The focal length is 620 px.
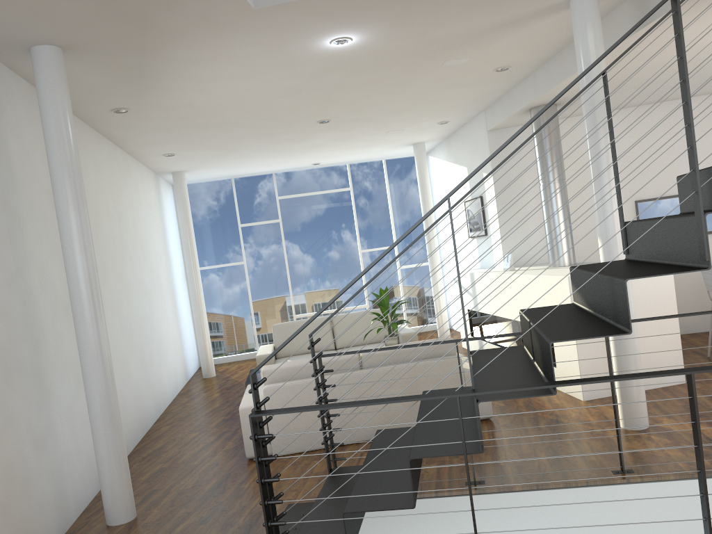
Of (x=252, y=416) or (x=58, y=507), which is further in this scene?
(x=58, y=507)

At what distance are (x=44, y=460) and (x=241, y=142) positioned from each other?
12.2 feet

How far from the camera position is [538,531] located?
2.89m

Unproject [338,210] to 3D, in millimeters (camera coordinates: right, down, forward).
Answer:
(-231, -987, 8353)

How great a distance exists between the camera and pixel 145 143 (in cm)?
542

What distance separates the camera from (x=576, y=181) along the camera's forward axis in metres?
5.94

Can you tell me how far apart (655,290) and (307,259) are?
4.95 m

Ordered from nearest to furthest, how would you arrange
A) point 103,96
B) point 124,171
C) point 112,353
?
point 103,96 → point 112,353 → point 124,171

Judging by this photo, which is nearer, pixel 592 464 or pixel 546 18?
pixel 592 464

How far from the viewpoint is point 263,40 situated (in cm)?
335

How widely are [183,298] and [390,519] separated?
529 centimetres

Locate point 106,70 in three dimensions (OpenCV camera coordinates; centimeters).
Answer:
(-140, -120, 347)

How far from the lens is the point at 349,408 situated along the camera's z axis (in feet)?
12.8

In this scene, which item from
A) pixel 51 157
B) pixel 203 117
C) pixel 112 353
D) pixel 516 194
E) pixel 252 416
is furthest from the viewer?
pixel 516 194

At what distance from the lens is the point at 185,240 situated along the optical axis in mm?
7086

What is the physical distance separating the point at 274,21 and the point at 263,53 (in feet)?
1.50

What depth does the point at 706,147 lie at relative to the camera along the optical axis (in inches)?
226

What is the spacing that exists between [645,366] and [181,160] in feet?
15.6

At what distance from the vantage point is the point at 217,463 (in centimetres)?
389

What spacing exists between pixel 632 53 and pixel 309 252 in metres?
5.12

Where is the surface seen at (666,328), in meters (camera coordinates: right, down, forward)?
(2.11, 0.31, 4.19)

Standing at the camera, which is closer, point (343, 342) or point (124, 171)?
point (124, 171)

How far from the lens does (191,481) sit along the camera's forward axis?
362cm
